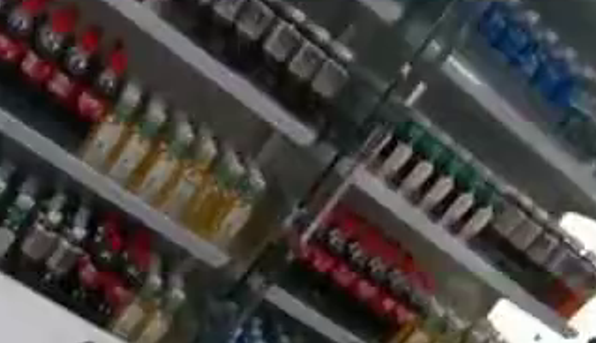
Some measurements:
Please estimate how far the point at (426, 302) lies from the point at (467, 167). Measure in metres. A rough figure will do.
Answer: approx. 0.37 metres
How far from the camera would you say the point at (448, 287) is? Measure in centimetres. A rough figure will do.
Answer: approx. 211 centimetres
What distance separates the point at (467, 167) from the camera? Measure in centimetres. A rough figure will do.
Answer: approx. 166 centimetres
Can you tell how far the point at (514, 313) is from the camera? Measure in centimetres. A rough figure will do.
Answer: approx. 209 centimetres
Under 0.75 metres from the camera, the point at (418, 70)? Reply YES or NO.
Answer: NO
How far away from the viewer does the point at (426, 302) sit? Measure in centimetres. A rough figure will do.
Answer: approx. 171 centimetres
